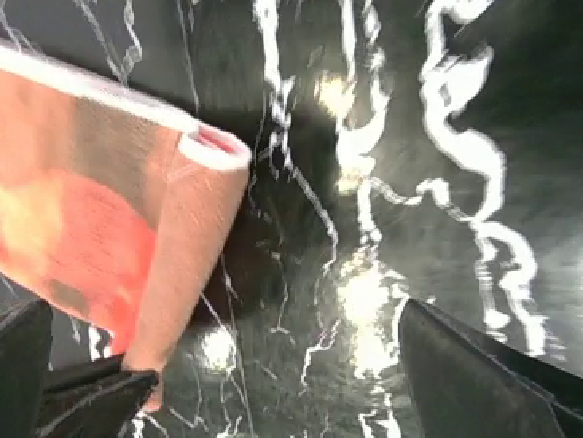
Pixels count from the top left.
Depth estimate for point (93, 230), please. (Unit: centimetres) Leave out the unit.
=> 32
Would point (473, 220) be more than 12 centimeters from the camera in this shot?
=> Yes.
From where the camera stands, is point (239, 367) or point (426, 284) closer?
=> point (426, 284)
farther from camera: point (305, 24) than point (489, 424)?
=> Yes.
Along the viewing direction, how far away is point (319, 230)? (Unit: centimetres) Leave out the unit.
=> 29
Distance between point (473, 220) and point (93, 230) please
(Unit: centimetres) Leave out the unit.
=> 19
